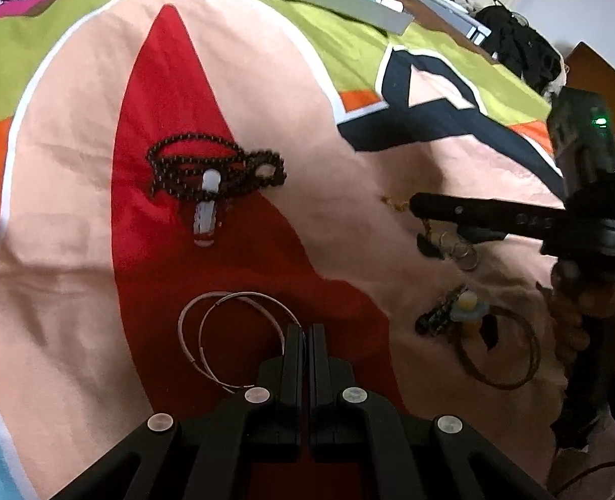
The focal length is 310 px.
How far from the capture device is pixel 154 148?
18.2 centimetres

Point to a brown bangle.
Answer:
(501,358)

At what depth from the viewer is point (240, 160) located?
8.51 inches

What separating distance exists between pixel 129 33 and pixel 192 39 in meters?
0.055

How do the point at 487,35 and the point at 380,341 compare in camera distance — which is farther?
the point at 487,35

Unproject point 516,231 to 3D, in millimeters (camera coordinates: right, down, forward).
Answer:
(119, -11, 147)

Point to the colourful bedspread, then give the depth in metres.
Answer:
(62, 196), 0.143 metres

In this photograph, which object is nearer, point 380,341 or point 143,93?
point 380,341

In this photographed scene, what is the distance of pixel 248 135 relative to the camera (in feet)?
0.742

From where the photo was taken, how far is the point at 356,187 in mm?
245

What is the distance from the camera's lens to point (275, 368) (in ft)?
0.308

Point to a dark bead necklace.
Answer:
[178, 166]

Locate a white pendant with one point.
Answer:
[207,211]

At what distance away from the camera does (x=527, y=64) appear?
71.2cm

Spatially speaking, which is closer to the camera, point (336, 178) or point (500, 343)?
point (500, 343)

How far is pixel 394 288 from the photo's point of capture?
18.0cm

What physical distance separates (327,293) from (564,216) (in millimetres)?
138

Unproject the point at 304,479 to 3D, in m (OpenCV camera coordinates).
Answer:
(-0.001, 0.090, 0.098)

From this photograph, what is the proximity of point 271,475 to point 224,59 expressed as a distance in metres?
0.280

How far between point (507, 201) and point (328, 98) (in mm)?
182

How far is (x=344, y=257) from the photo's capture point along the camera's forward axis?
0.200 m
